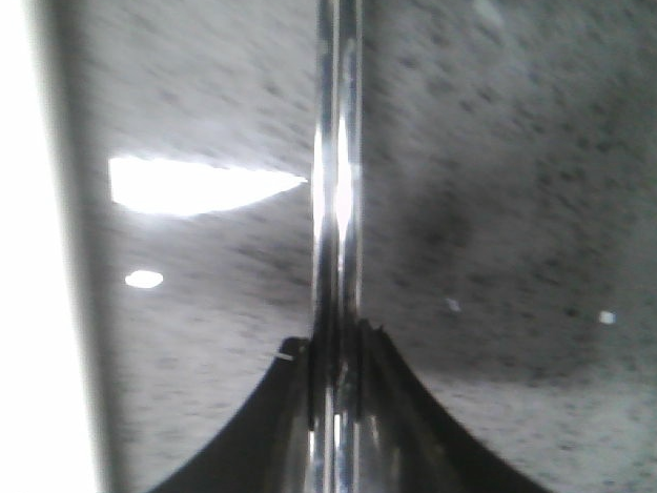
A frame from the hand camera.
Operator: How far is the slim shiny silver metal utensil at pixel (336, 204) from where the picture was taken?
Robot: 4.7 inches.
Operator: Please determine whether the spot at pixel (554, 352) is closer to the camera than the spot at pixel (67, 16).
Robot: No.
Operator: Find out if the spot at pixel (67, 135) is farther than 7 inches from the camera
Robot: No.
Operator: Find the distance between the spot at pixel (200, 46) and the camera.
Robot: 4.7 inches.
